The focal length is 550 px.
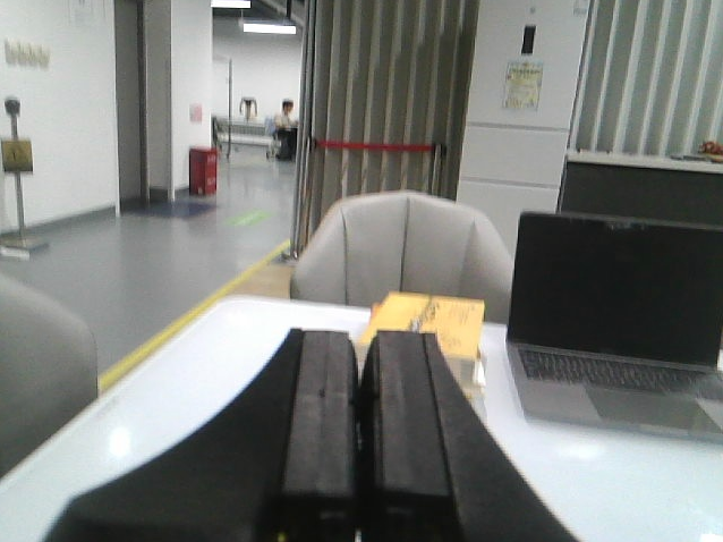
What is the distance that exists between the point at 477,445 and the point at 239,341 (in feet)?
2.458

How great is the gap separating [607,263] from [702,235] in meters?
0.133

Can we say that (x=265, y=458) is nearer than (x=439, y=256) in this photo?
Yes

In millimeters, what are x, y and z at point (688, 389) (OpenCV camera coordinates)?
(429, 155, 743)

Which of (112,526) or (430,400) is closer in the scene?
(112,526)

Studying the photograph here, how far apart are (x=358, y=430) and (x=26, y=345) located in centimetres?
66.4

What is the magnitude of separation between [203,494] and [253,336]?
773 millimetres

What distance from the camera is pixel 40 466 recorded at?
514 millimetres

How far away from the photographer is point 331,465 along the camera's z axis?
7.7cm

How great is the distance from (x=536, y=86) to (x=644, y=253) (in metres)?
2.560

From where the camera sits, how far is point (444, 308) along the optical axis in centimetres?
80.5

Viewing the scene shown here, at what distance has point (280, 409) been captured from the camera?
0.087 metres

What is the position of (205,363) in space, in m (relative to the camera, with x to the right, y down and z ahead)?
(-0.202, 0.119, 0.728)

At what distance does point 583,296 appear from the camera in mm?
831

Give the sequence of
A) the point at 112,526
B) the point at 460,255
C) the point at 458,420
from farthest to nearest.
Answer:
1. the point at 460,255
2. the point at 458,420
3. the point at 112,526

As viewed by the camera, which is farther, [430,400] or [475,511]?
[430,400]

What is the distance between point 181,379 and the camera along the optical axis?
2.247 ft

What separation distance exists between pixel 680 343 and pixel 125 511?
2.981 ft

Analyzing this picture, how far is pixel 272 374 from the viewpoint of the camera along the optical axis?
0.097m

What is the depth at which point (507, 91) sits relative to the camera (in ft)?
10.272

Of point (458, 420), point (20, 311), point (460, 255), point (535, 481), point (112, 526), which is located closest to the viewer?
point (112, 526)

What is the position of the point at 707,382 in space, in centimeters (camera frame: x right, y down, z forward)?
(47.0, 15.1, 76.7)

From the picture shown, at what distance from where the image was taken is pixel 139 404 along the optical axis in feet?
2.054
